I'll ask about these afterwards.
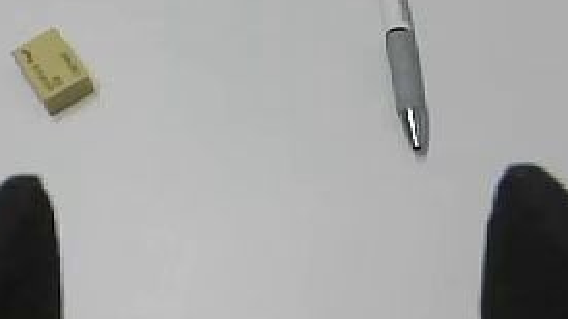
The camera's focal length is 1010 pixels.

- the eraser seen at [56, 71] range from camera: 418 mm.
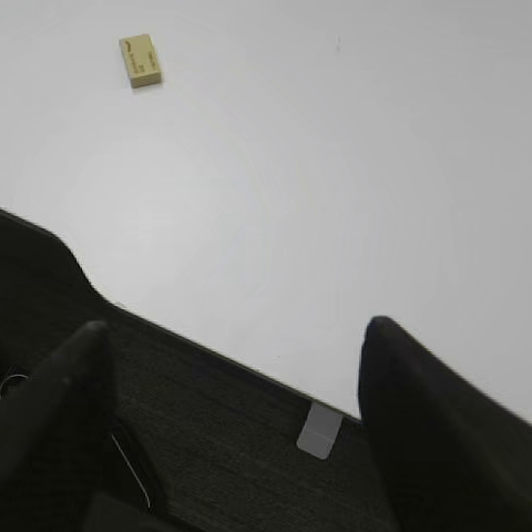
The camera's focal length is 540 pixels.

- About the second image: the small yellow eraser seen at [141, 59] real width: 22 mm.
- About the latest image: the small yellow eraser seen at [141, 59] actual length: 35 mm.
